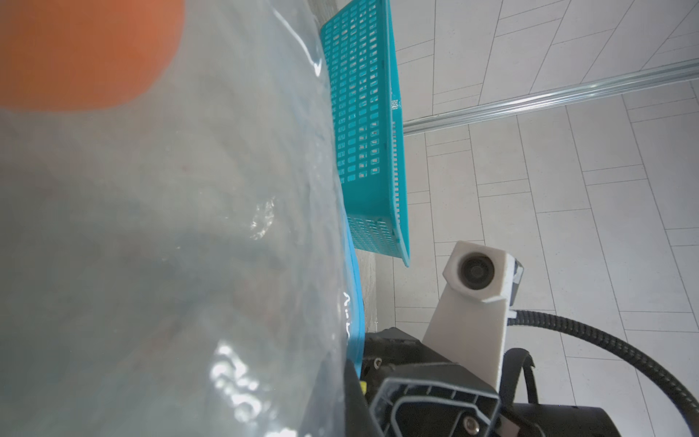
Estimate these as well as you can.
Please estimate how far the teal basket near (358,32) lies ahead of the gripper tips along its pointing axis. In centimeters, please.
32 cm.
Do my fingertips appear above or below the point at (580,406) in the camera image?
Above.
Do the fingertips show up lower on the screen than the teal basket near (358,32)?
Yes.
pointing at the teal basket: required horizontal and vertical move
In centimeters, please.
Right: 2 cm, then up: 16 cm.
